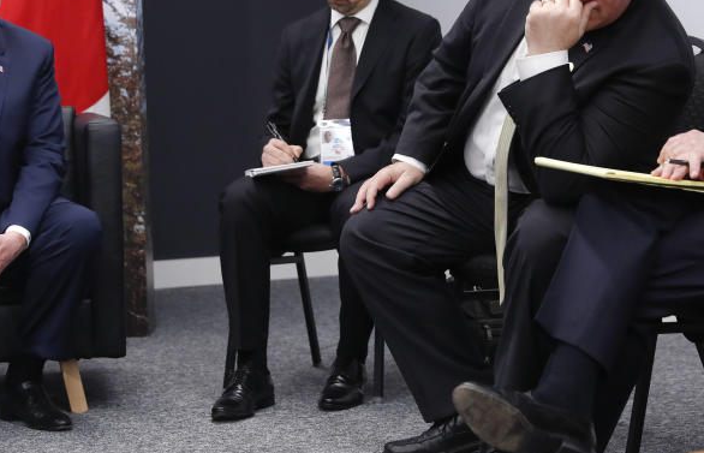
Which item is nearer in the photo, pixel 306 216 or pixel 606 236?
pixel 606 236

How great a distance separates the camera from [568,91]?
2136mm

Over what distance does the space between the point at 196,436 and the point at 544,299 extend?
3.64 ft

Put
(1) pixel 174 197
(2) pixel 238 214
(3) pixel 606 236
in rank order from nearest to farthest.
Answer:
1. (3) pixel 606 236
2. (2) pixel 238 214
3. (1) pixel 174 197

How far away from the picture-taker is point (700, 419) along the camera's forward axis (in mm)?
2791

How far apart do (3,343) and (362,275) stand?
983 mm

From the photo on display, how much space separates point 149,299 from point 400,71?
1.49 metres

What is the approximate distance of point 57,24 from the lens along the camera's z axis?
3996mm

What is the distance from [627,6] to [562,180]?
41 cm

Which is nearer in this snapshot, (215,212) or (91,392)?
(91,392)

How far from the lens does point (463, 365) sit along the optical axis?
2548 millimetres

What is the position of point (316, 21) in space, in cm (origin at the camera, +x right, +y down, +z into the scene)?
(-10, -61, 342)

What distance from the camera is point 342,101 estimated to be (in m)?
3.29

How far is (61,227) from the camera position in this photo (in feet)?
9.56

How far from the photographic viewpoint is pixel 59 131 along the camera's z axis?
10.2ft

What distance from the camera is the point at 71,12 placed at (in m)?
4.02

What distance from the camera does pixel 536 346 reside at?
206 cm

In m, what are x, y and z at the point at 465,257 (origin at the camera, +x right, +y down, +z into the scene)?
(0.26, 0.07, 2.66)

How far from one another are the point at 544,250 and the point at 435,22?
1393mm

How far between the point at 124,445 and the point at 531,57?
1313 mm

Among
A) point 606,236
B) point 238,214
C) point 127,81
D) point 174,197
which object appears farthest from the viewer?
point 174,197

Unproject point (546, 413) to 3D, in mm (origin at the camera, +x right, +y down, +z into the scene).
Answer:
(305, 294, 1843)

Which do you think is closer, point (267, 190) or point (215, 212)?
point (267, 190)
